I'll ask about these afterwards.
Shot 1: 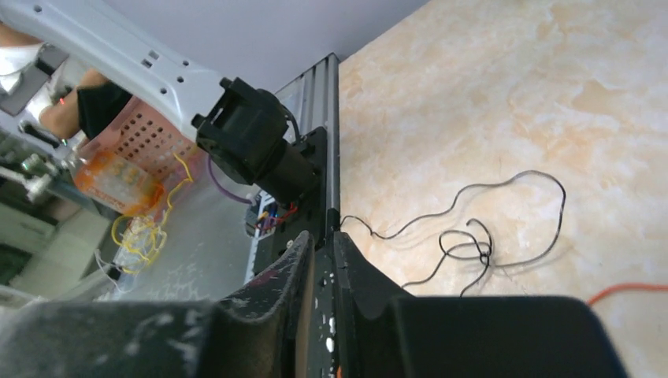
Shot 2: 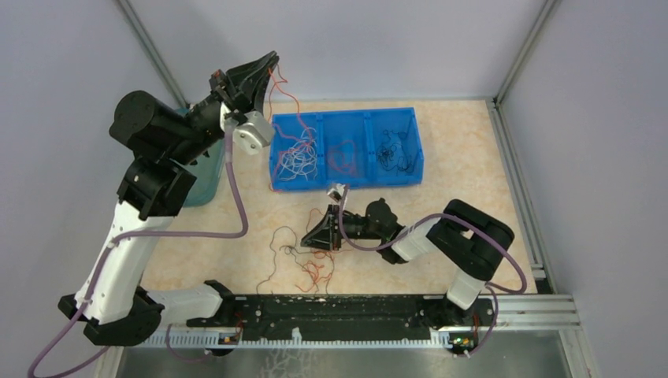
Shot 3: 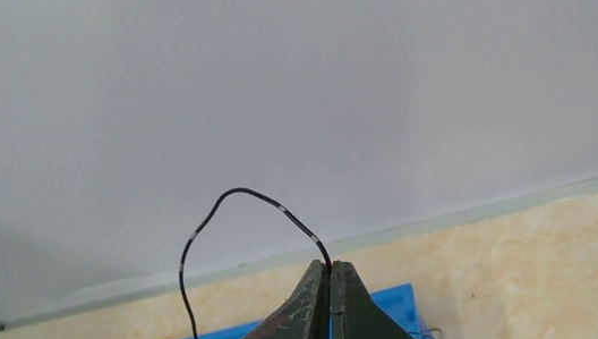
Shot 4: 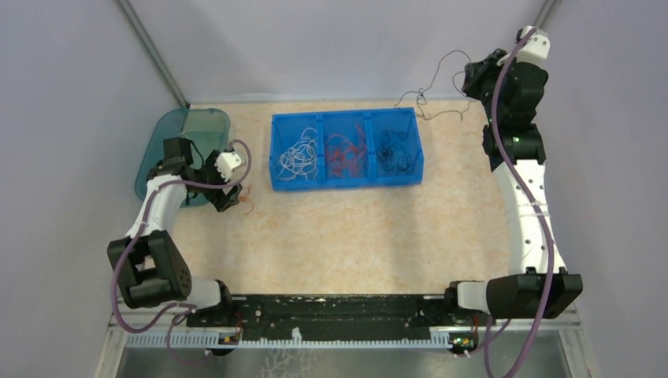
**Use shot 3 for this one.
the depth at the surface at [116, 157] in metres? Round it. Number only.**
0.63

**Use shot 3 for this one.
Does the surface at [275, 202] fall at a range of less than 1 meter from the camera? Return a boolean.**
True

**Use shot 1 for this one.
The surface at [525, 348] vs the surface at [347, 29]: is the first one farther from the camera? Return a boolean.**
False

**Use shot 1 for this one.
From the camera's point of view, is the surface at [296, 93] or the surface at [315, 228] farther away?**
surface at [296, 93]

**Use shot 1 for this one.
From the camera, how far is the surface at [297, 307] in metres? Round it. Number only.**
0.08

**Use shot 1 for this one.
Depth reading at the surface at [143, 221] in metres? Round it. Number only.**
0.72

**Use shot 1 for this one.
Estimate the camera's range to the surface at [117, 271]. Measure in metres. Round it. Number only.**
0.65

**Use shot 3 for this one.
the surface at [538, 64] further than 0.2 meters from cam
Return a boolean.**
True

